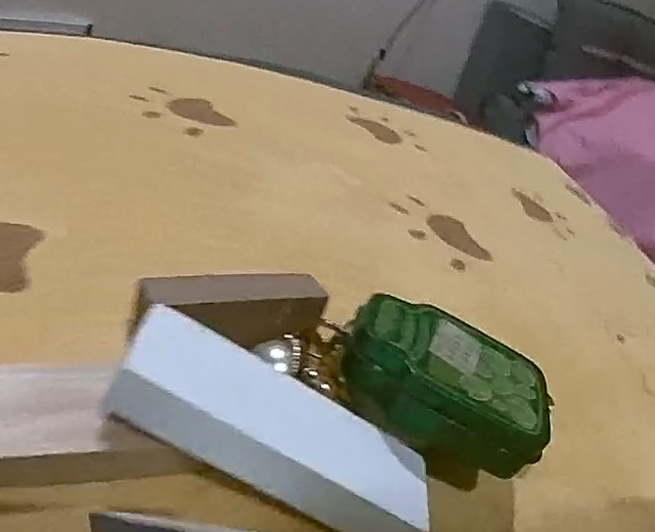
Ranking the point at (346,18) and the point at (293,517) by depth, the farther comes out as the point at (346,18).
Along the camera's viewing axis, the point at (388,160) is forty-two centimetres out.
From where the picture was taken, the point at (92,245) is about twenty-three centimetres away.
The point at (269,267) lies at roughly twenty-six centimetres from the camera.
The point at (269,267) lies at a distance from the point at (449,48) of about one hundred eighty-one centimetres.
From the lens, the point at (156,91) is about thirty-eight centimetres away.
